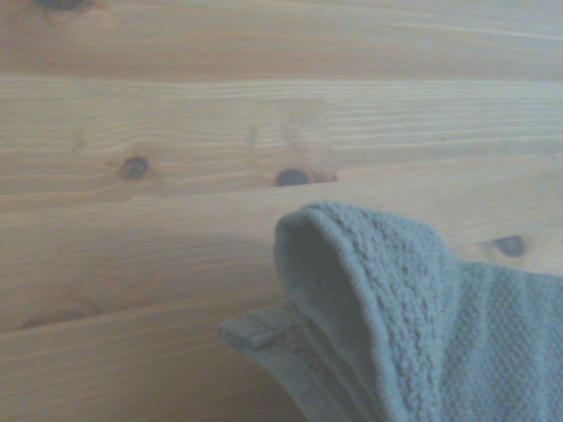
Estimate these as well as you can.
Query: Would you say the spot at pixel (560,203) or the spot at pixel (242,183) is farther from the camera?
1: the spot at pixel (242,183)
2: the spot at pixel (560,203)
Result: 2
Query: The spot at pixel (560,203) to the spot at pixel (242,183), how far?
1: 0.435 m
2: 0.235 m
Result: 2
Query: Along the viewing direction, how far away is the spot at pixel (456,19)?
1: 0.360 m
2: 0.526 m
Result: 1
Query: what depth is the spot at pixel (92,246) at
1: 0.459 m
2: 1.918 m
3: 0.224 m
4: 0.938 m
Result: 3
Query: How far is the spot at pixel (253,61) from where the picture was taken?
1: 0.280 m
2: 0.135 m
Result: 1
